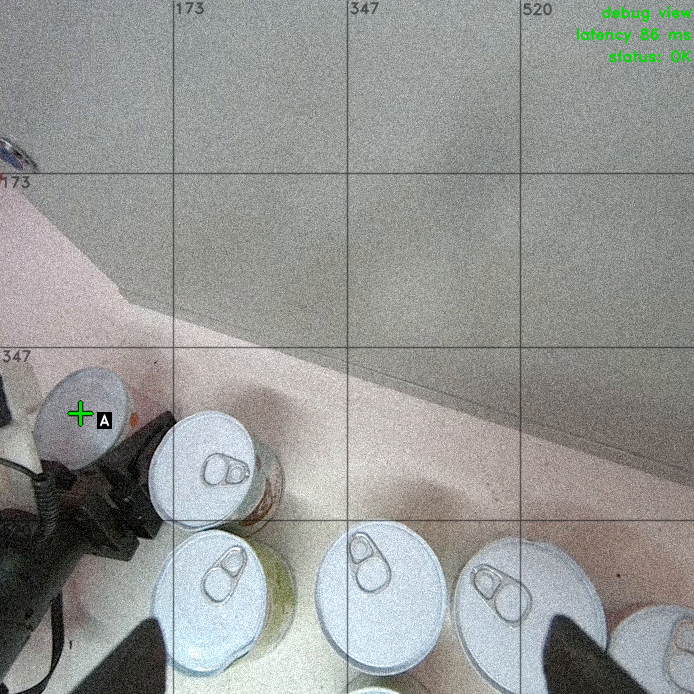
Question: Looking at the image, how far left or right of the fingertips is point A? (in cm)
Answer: 18.8 centimeters left

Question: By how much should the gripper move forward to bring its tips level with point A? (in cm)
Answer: 22.2 centimeters

